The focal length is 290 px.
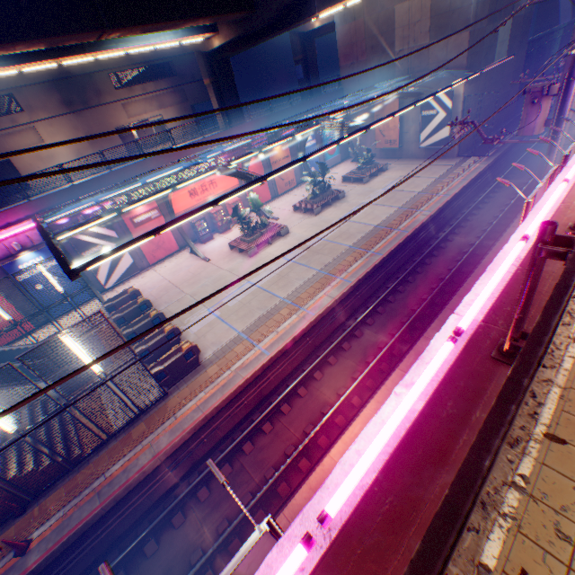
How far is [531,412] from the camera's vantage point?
3102 mm

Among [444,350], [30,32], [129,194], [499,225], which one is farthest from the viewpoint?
[129,194]

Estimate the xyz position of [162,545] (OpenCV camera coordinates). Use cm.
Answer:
(-397, 818, 910)

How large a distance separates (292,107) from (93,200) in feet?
69.3

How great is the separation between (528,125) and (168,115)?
41116 mm

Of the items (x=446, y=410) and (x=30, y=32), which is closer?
(x=446, y=410)

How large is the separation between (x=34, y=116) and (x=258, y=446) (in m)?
40.2

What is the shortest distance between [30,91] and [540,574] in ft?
149

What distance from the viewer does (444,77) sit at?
24.0 meters

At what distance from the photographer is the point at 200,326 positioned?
1546 cm

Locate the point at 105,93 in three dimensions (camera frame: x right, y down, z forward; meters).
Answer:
(-21.30, -22.67, 33.66)

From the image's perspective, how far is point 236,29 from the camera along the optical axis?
77.9 ft

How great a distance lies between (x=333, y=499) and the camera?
7.36 ft

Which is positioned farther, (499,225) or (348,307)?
(499,225)

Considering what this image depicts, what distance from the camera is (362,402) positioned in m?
11.3

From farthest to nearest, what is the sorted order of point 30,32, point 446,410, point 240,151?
point 240,151 > point 30,32 > point 446,410

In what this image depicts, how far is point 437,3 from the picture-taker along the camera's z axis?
860 inches

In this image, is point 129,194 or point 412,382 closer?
point 412,382

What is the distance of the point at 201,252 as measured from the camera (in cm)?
2309

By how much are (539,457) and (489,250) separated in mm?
16957

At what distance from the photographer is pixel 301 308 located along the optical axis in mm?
14766

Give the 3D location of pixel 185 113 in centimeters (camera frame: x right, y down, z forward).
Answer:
(-1419, -2419, 4000)

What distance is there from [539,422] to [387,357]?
10002mm
